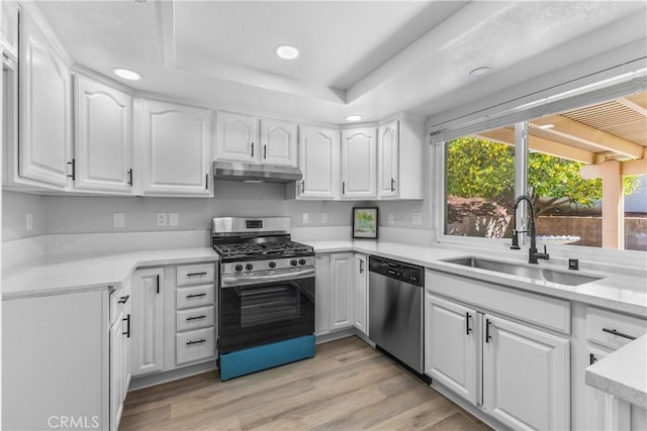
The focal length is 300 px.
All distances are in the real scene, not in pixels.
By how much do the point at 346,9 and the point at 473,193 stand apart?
1.87 meters

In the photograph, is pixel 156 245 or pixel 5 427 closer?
pixel 5 427

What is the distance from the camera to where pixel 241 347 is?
7.54 ft

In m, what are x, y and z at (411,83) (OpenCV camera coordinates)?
(0.65, -0.97, 2.19)

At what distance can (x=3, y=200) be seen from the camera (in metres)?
1.70

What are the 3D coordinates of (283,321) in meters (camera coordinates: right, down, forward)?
(-0.33, 0.88, 2.47)

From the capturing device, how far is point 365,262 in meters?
2.76

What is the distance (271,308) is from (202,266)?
0.64 m

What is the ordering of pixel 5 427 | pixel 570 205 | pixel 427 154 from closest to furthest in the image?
pixel 5 427
pixel 570 205
pixel 427 154

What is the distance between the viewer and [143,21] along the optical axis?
5.04 feet

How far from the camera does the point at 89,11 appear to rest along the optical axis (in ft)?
4.77

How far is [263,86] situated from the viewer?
234 centimetres

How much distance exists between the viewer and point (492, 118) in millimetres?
2377

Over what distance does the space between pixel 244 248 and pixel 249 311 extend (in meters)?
0.53

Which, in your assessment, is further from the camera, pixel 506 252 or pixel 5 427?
pixel 506 252

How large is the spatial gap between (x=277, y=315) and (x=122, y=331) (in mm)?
1065

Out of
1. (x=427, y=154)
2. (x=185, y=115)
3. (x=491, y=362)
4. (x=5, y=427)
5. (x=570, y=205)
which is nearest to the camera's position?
(x=5, y=427)

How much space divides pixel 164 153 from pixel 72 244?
100 cm

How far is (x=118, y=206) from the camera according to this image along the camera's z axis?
8.32ft

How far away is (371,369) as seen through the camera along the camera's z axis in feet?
7.82

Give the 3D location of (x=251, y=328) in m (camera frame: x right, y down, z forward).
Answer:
(-0.57, 0.89, 2.34)

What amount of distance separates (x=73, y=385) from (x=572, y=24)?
3015mm

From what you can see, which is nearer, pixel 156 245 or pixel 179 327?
pixel 179 327
